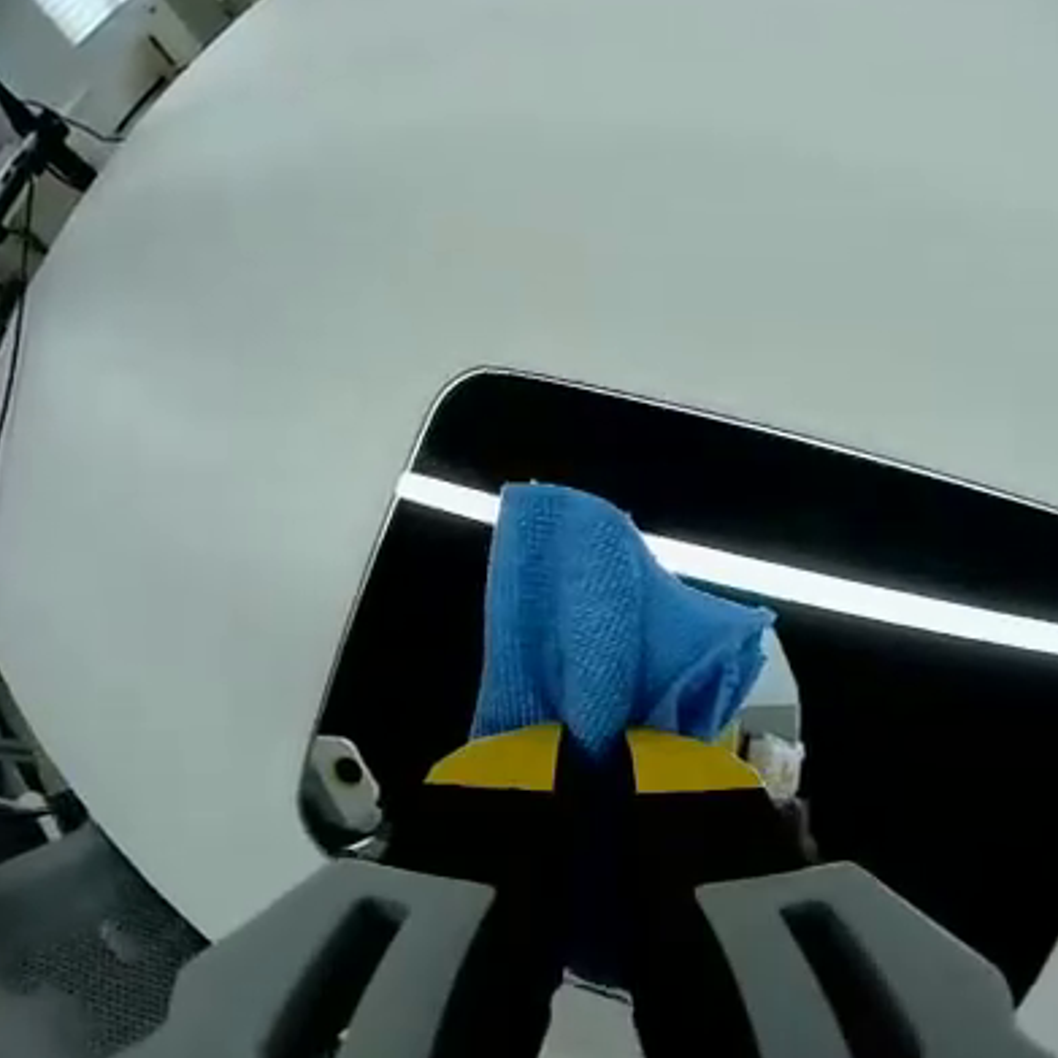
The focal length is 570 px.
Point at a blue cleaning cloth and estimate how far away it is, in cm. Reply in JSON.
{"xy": [599, 642], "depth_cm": 10.9}
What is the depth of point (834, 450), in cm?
13.7
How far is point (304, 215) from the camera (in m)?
0.237
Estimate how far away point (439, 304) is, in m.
0.192
